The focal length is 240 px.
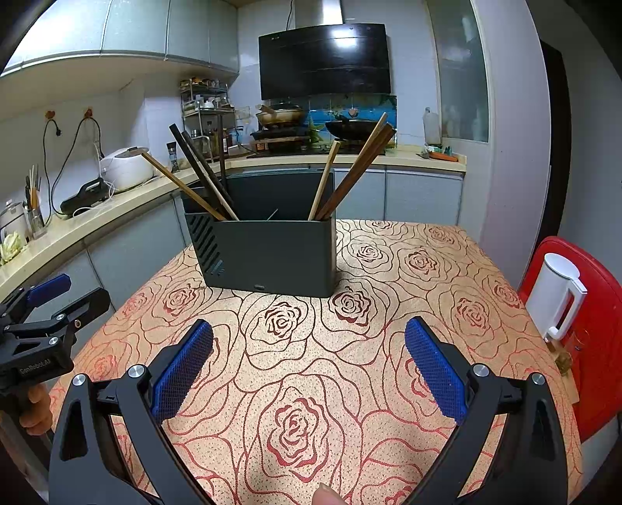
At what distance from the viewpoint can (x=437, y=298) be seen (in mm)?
303

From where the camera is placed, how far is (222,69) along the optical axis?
3.901 feet

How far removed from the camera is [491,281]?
317 millimetres

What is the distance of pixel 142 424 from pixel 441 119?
1717mm

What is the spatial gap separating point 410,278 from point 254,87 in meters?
1.742

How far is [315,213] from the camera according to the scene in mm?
278

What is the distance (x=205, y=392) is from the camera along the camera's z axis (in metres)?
0.198

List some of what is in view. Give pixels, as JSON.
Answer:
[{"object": "white kettle", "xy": [556, 295]}]

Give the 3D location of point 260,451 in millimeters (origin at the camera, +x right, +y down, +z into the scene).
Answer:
(-41, 165, 147)

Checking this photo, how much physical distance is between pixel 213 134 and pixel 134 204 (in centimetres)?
91.5

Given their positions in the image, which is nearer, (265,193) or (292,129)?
(265,193)

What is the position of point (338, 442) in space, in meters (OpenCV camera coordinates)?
(0.024, 0.156, 0.154)

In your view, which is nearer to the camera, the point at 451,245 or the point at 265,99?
the point at 451,245

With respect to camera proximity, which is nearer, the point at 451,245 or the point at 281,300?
the point at 281,300

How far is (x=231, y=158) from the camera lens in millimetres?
1409

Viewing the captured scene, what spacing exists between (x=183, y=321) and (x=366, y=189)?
3.221ft

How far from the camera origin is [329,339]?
0.262 m

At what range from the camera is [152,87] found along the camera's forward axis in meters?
0.882
